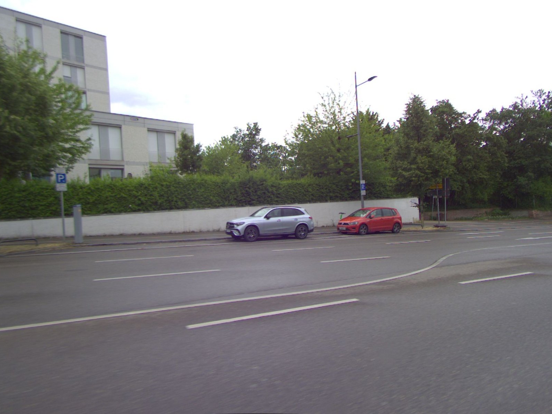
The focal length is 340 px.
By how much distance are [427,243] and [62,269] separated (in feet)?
44.7

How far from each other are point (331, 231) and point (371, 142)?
394 inches

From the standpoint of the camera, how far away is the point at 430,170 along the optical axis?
23480mm

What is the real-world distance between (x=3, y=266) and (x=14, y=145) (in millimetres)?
5556

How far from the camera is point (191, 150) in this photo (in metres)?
23.1

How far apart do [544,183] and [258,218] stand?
4110 cm

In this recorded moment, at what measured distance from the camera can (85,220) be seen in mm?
18441

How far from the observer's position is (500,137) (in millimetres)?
39025

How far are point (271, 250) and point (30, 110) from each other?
10.0 meters

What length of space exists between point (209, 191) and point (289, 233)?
6567 millimetres

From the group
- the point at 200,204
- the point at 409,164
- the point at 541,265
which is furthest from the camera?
the point at 409,164

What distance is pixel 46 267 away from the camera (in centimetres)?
813

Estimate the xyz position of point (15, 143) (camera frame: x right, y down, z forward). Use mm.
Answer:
(-9891, -2326, 12452)

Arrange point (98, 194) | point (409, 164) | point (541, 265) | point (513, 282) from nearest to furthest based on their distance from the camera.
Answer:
point (513, 282), point (541, 265), point (98, 194), point (409, 164)

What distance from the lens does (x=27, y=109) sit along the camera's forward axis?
38.8 ft

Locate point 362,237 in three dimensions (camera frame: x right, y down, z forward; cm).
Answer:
(428, 148, 1705)

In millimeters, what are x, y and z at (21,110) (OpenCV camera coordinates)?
(-9150, -3342, 11809)

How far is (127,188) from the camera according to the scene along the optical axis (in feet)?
64.9

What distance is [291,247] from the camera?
42.8ft

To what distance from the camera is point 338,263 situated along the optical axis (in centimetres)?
944

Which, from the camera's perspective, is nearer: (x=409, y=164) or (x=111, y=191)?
(x=111, y=191)

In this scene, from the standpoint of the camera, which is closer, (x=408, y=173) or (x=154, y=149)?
(x=408, y=173)

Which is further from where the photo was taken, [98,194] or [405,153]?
[405,153]
